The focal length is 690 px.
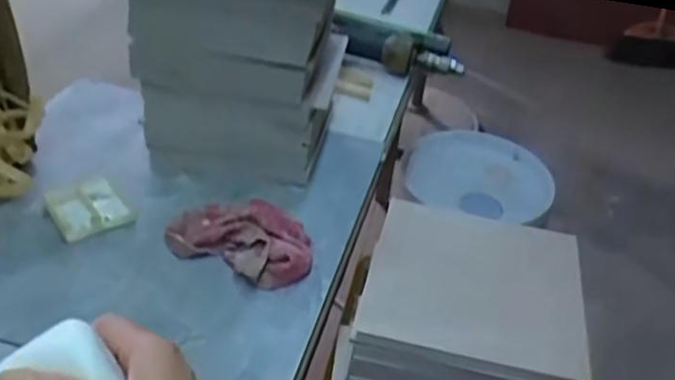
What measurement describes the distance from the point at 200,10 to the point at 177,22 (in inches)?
1.14

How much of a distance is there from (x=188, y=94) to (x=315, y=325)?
27.0 cm

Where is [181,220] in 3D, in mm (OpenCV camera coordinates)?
(-147, 29, 652)

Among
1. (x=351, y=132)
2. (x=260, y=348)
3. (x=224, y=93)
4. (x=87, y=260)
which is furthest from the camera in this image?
(x=351, y=132)

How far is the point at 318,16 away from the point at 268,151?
6.15 inches

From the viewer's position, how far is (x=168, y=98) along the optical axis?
2.300 feet

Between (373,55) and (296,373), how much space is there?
0.562 metres

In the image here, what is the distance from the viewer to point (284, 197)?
0.744m

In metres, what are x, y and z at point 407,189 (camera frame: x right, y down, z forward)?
(0.139, -0.002, 1.349)

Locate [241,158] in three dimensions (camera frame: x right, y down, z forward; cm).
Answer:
(-10.1, -3.3, 72.5)

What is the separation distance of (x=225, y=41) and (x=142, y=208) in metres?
0.184

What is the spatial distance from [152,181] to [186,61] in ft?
0.499

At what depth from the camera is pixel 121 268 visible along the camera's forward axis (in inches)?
24.18

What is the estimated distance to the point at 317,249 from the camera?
0.650 m

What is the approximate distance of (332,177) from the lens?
2.665ft

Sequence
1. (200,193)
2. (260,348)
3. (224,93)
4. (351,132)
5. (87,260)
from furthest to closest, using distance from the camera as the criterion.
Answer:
(351,132) → (200,193) → (224,93) → (87,260) → (260,348)

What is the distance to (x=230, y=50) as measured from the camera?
0.648 metres

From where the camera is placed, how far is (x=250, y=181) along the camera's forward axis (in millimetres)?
739

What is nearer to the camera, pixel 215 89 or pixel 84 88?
pixel 215 89

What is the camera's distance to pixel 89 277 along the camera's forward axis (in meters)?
0.604

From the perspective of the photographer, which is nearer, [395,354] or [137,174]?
[395,354]

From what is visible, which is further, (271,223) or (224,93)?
(224,93)

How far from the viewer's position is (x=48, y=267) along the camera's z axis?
612mm
